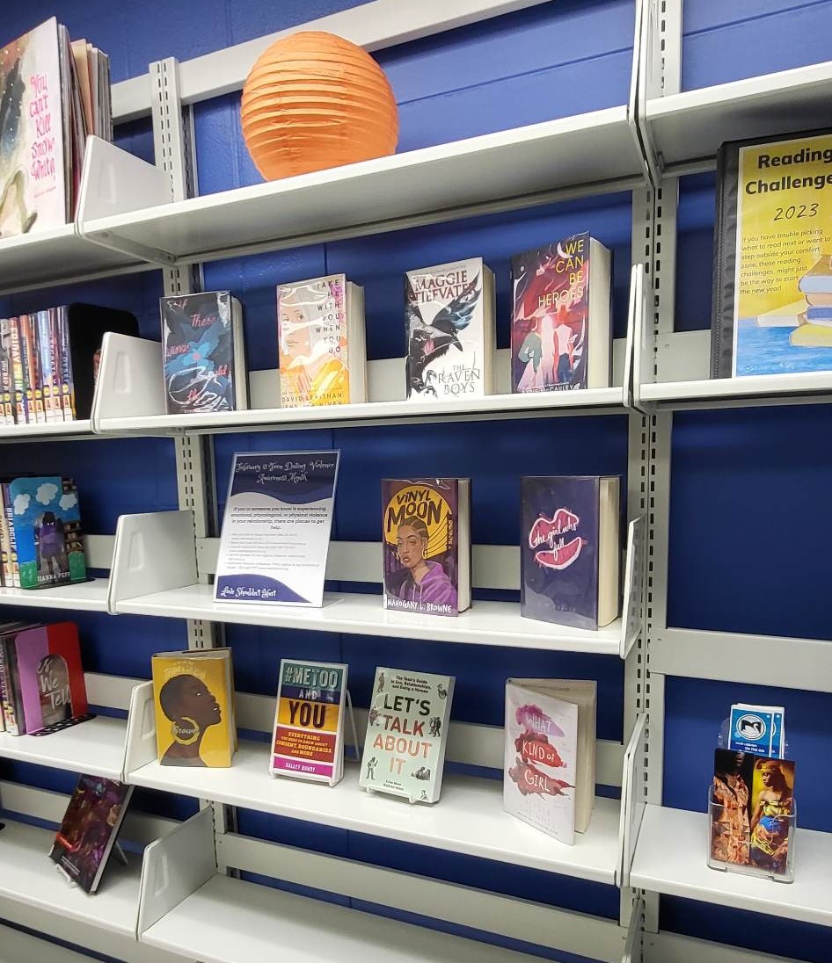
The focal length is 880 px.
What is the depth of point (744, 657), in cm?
128.9
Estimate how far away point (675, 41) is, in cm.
126.0
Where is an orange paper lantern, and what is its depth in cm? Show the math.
Pixel: (317, 106)
Endpoints: (241, 116), (393, 98)
Apparent size = √((393 − 241)² + (116 − 98)²) = 153 px
True size ≈ 22.0 cm
Distance = focal length × true size ÷ apparent size = 880 × 22.0 ÷ 153 = 126.5 cm
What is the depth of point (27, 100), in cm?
147.9
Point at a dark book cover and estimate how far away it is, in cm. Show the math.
Pixel: (550, 316)
Endpoints: (543, 389), (559, 241)
Apparent size = √((559 − 543)² + (389 − 241)²) = 149 px
True size ≈ 20.8 cm
Distance = focal length × true size ÷ apparent size = 880 × 20.8 ÷ 149 = 122.8 cm
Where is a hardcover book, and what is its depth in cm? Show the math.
Pixel: (550, 754)
Endpoints: (545, 679), (558, 839)
Apparent size = √((558 − 545)² + (839 − 679)²) = 161 px
True size ≈ 23.4 cm
Distance = focal length × true size ÷ apparent size = 880 × 23.4 ÷ 161 = 127.9 cm
